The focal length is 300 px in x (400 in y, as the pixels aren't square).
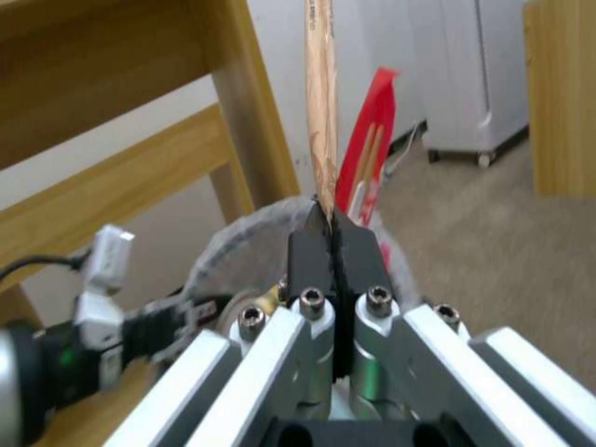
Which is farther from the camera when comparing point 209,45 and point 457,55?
point 457,55

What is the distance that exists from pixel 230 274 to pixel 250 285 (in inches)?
1.00

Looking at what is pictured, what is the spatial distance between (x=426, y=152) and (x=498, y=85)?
445mm

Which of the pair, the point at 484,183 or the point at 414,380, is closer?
the point at 414,380

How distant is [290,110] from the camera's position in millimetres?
1379

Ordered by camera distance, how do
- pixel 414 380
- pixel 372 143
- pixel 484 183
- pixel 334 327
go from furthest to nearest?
pixel 484 183, pixel 372 143, pixel 334 327, pixel 414 380

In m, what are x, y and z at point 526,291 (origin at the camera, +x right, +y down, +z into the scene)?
(0.486, 0.110, 0.630)

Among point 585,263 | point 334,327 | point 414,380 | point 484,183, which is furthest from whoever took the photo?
point 484,183

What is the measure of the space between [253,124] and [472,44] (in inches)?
31.81

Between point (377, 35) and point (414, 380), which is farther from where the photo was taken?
point (377, 35)

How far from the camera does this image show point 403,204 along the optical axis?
1149 millimetres

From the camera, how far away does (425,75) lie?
1230 mm

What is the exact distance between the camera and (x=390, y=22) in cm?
156.8

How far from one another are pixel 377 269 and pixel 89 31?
0.95 meters

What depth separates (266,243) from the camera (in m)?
0.33

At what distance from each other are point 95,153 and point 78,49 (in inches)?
14.44

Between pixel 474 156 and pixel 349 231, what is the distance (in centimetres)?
130.6

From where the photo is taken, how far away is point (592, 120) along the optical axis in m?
0.72

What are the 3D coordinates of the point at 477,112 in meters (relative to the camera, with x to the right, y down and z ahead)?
(0.647, -0.298, 1.073)

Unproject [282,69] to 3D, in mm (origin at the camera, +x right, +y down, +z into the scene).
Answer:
(-68, -511, 1341)

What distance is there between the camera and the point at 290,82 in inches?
53.70

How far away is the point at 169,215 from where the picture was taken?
1.20 meters

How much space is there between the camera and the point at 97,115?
81.0 cm
